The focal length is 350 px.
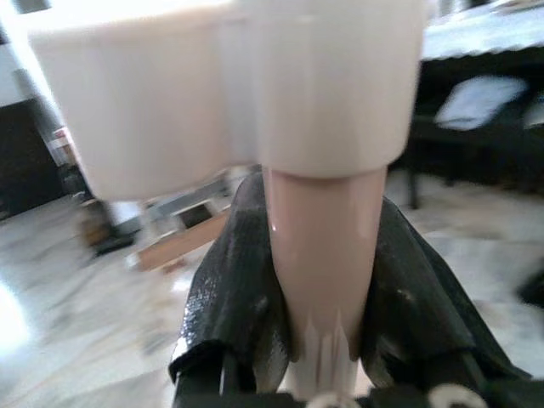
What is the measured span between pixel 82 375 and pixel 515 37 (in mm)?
1584

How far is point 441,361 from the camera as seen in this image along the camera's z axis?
0.07 metres

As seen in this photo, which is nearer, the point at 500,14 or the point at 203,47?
the point at 203,47

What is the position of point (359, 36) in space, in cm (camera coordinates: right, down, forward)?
(1.3, -2.5, 5.1)

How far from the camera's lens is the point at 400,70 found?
0.06 meters

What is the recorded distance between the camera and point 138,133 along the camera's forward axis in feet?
0.20

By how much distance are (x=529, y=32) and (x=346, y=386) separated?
1.16 meters

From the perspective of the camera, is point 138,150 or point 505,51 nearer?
point 138,150

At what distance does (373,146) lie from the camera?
65 millimetres

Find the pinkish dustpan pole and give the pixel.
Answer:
[324, 256]

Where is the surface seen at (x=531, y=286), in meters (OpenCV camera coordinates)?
(0.660, 0.221, 0.868)

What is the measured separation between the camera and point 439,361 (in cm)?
6.9

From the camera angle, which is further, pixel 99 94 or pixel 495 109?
pixel 495 109

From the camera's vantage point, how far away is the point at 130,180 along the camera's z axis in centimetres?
6.8

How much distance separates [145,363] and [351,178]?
1144mm

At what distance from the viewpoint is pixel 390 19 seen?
52 millimetres

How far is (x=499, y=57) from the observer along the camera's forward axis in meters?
0.97

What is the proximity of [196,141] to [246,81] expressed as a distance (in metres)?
0.01
